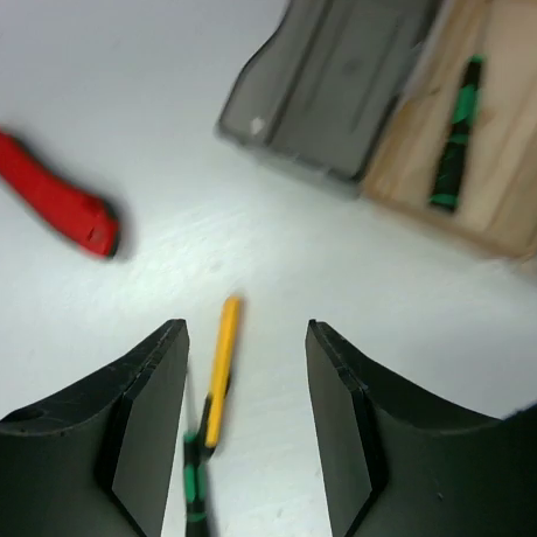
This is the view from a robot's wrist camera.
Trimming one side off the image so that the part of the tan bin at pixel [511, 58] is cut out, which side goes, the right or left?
right
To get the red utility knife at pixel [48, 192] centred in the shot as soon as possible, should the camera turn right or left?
left
